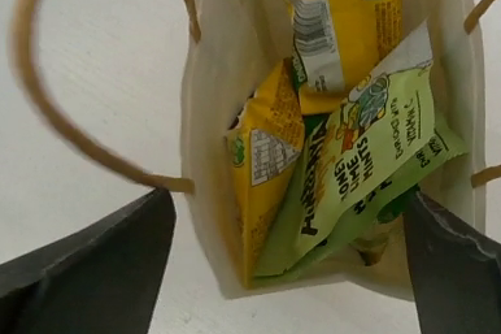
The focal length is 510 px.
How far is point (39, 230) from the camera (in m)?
0.373
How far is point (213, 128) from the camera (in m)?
0.195
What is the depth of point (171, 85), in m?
0.392
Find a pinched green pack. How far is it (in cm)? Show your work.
Location: (382, 125)
Opposite edges: (259, 256), (429, 75)
Size in the image = √((429 - 259)² + (256 - 75)²) = 248 px
Actual size ≈ 9.5 cm
Depth = focal length × actual size / size in the image = 510 × 9.5 / 248 = 19.5 cm
